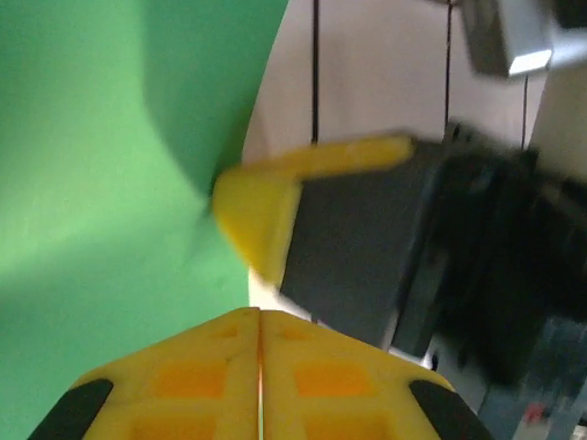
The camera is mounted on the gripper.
Looking down the gripper's axis, how far ahead of the tips is the paper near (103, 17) in mm?
approximately 64 millimeters

L/R offset to the paper from the tips in mm?
left by 43 millimeters

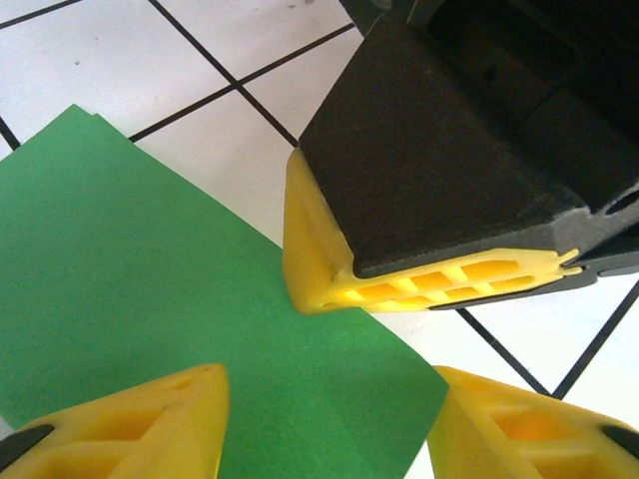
Looking down the gripper's axis, how far ahead of the tips is the paper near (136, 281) in mm?
approximately 60 millimeters

L/R offset to the paper from the tips in mm?
left by 72 millimeters

